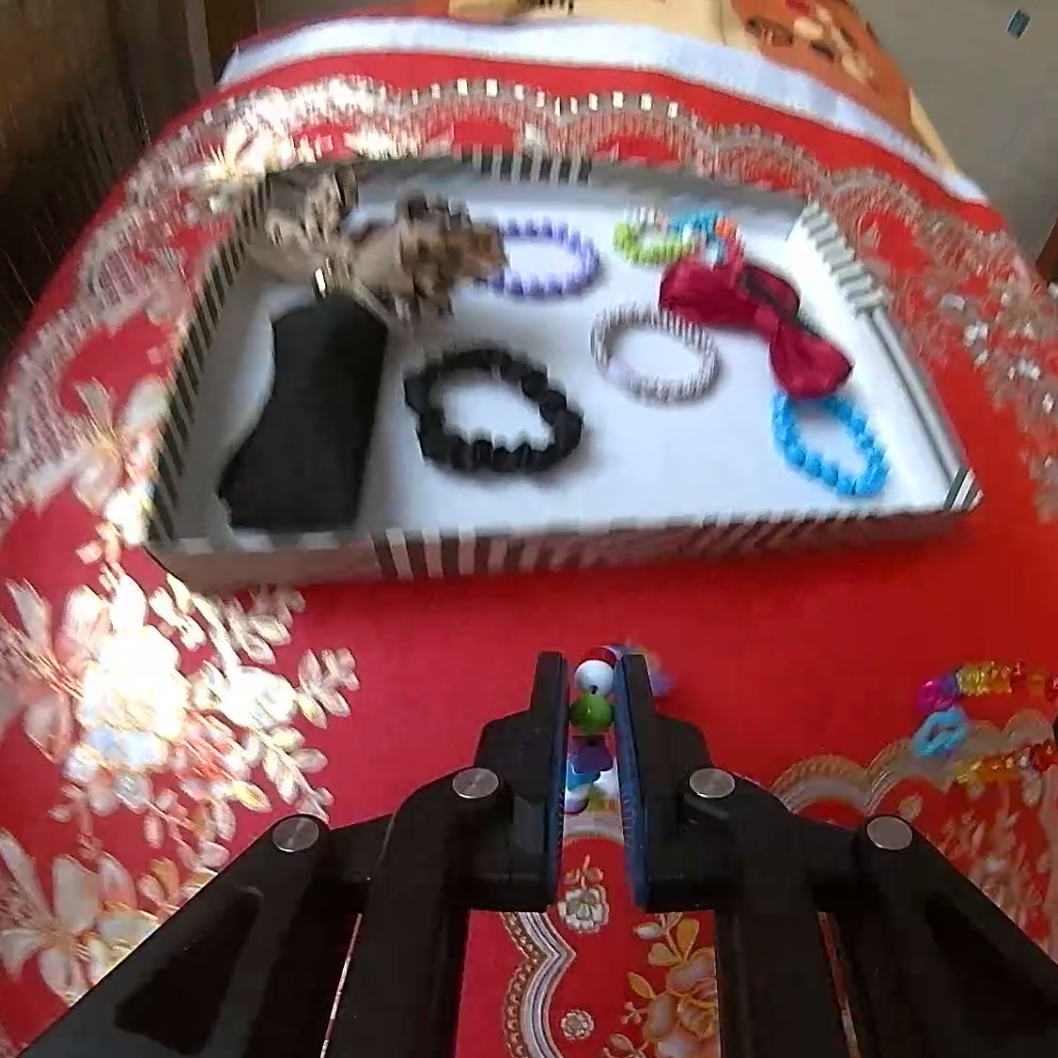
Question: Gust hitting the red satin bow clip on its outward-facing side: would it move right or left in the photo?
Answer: left

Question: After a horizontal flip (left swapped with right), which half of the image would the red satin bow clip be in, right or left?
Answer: left

